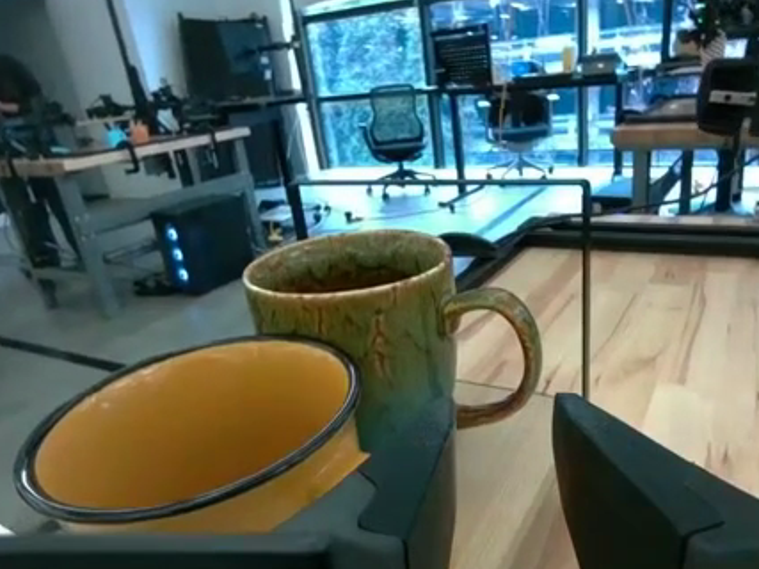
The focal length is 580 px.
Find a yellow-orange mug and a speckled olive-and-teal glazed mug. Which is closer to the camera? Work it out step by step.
Yellow-orange mug: at (207, 441), depth ≈ 22.9 cm
Speckled olive-and-teal glazed mug: at (329, 271), depth ≈ 31.8 cm
Compare the depths: 22.9 < 31.8
Closer to the camera: yellow-orange mug
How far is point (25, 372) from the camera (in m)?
2.505
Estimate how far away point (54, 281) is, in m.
3.418
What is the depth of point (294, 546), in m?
0.035
